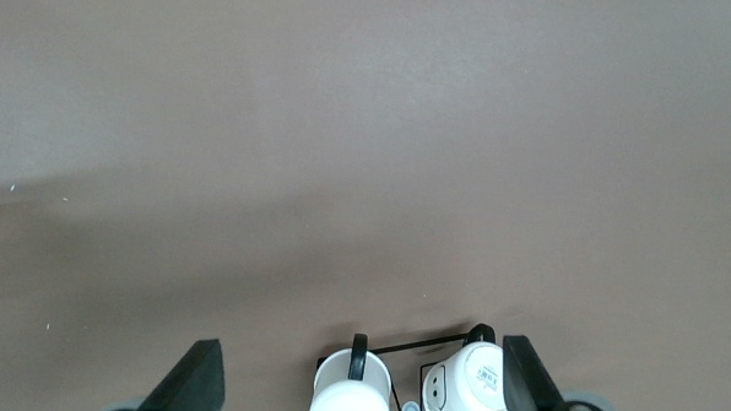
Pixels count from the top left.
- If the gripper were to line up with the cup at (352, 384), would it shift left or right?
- Looks like left.
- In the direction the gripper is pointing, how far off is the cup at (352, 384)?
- Close to 319 millimetres.
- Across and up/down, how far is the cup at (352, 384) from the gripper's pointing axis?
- The gripper should go 32 millimetres to the left and 205 millimetres down.
